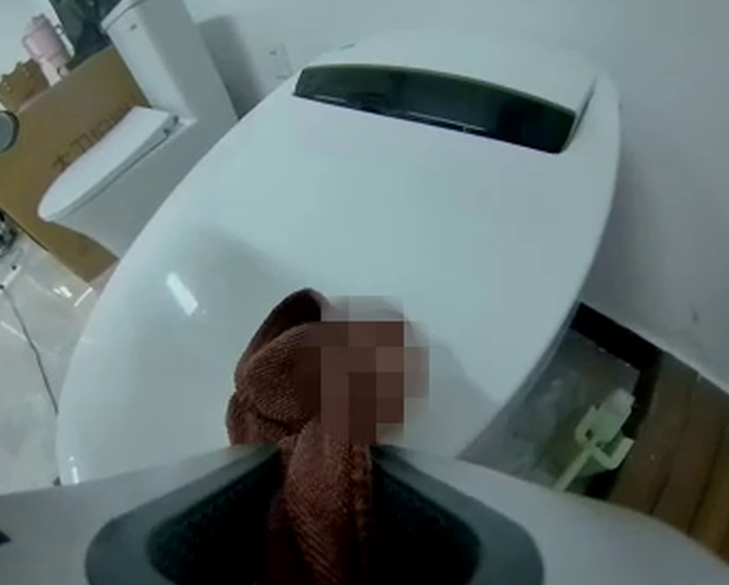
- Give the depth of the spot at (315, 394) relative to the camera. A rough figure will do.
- 0.11 meters
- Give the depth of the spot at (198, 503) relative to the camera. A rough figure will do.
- 0.06 meters
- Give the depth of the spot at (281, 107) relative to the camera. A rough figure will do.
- 0.33 meters
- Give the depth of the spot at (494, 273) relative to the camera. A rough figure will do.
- 0.19 meters
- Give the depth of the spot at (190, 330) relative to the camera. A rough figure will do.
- 0.23 meters
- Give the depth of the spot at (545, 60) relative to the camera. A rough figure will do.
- 0.25 meters
